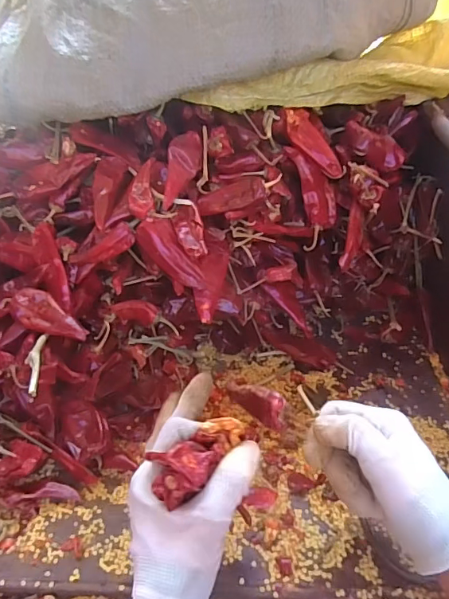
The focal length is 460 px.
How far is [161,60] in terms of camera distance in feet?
1.423

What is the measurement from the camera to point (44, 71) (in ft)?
1.388

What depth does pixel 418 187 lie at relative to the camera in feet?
1.691

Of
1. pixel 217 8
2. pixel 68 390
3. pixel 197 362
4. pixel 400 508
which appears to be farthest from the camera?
pixel 197 362

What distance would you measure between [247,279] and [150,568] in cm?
31.1

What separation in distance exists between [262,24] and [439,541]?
1.439 feet

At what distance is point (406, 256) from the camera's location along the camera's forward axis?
0.549m

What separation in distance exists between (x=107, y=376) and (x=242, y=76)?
32.7 centimetres

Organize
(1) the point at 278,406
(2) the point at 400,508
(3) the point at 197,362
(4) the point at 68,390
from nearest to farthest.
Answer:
(2) the point at 400,508 → (1) the point at 278,406 → (4) the point at 68,390 → (3) the point at 197,362

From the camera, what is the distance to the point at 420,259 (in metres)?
0.540

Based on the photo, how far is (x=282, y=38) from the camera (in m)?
0.428

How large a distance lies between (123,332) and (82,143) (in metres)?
0.204

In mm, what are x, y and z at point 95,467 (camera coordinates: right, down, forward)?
(-117, 154, 418)

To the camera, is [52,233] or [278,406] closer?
[278,406]

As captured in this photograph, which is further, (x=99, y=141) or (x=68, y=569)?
(x=99, y=141)

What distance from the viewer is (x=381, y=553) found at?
0.358 m

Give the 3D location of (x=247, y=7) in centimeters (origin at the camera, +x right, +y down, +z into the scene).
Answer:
(2.2, -26.9, 42.2)

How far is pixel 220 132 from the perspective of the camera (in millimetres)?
462

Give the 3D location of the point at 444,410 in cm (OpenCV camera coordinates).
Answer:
(22.1, 11.2, 46.0)

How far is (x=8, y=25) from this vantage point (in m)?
0.460

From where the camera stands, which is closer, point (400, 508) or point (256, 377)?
point (400, 508)

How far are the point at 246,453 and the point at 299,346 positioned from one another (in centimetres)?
23.2

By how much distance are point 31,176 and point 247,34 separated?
10.18 inches
